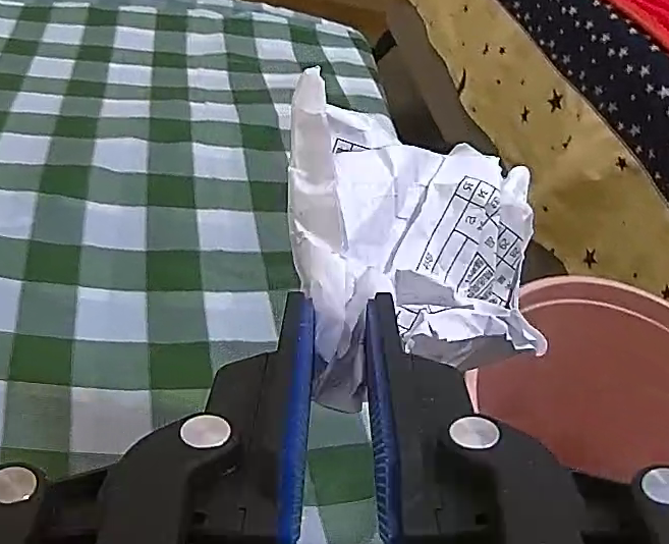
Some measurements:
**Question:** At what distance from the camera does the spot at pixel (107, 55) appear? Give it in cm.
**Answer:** 44.3 cm from the camera.

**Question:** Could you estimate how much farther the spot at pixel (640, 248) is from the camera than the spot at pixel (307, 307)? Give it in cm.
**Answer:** Estimated 36.6 cm.

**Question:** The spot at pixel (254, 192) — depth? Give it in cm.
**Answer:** It's roughly 35.9 cm from the lens.

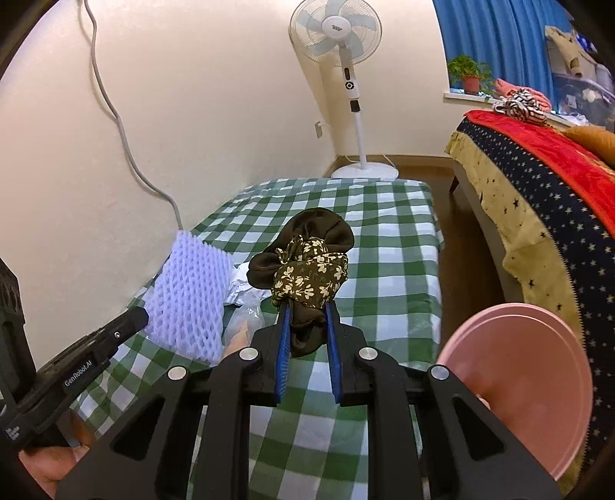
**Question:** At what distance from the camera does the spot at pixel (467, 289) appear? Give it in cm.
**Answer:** 64.0 cm from the camera.

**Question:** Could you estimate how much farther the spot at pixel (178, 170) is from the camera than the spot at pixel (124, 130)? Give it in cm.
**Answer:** Estimated 14.1 cm.

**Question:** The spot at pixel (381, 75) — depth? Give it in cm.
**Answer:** It's roughly 104.1 cm from the lens.

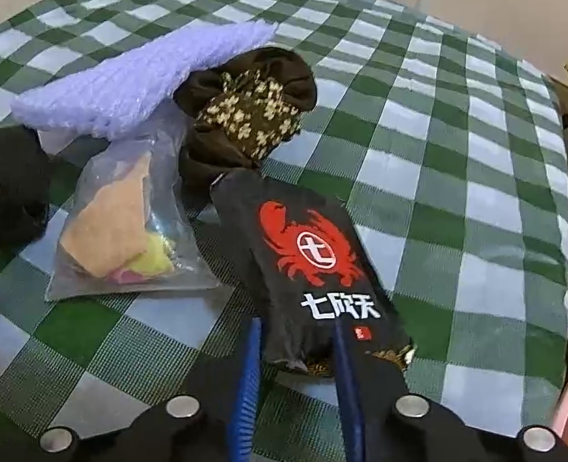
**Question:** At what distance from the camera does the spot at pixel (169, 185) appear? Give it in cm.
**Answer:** 16.3 cm from the camera.

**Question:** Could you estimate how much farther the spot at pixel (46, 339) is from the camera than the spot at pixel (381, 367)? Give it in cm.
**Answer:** Estimated 4.1 cm.

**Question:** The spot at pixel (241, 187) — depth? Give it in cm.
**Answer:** It's roughly 15.3 cm from the lens.

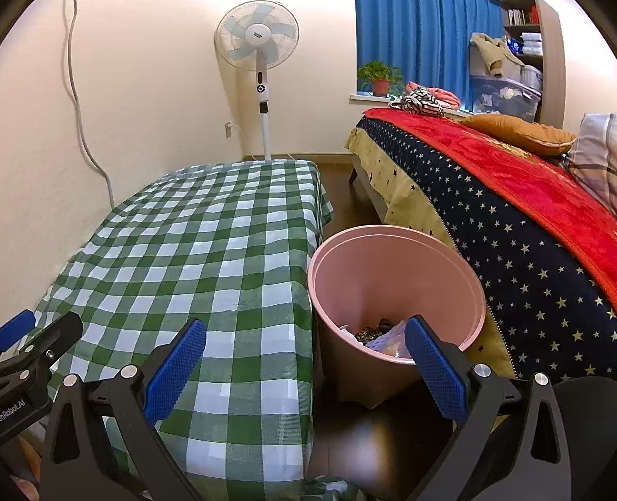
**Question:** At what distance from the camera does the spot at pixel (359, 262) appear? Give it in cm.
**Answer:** 41.2 cm from the camera.

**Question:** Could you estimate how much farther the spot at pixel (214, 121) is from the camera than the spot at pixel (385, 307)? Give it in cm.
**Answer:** Estimated 60.4 cm.

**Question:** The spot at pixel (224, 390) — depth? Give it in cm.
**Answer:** It's roughly 17.9 cm from the lens.

